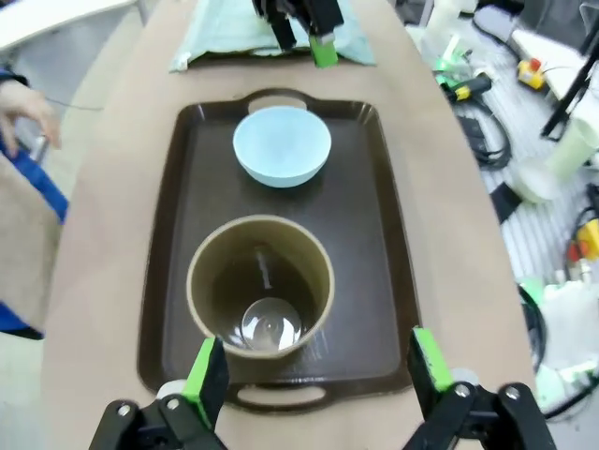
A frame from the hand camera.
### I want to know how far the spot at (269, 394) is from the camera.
30.1 cm.

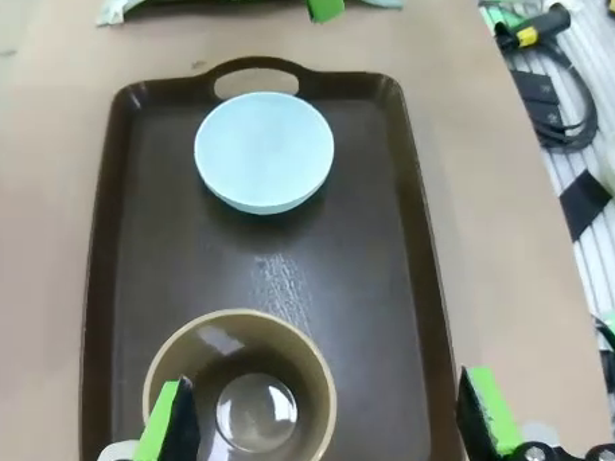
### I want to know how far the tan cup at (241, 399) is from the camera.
35.2 cm.

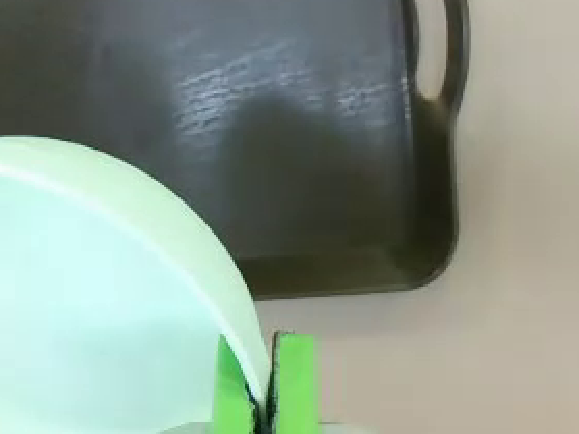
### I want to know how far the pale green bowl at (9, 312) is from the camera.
17.2 cm.

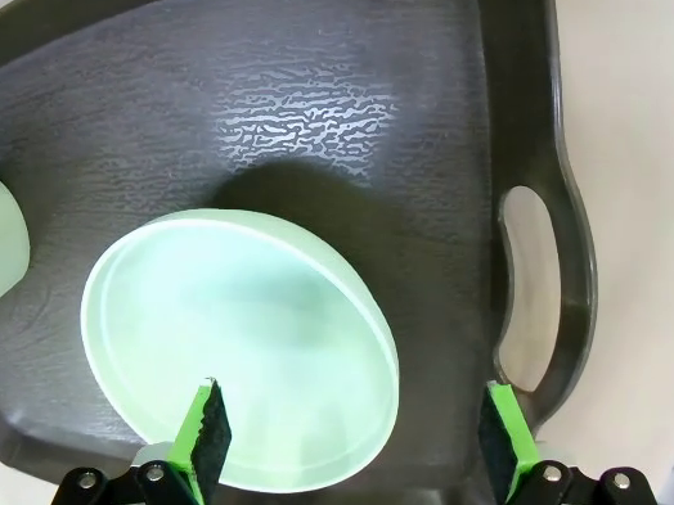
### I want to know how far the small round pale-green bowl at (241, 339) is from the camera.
18.3 cm.

